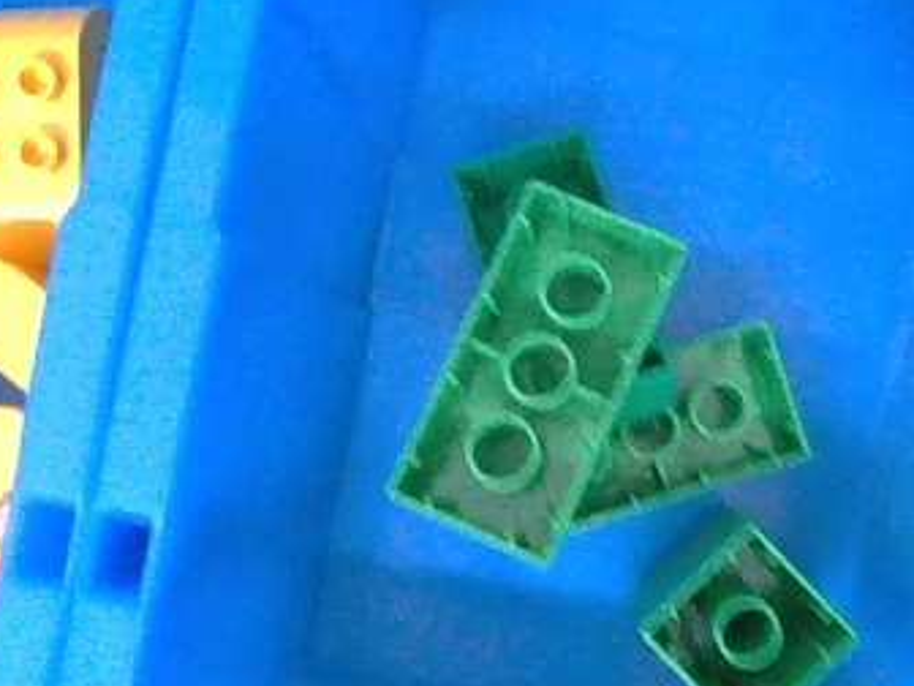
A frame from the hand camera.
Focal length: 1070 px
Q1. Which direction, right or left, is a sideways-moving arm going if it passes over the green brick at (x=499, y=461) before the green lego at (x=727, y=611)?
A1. Right.

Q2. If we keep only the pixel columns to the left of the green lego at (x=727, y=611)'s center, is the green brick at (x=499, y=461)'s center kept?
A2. Yes.

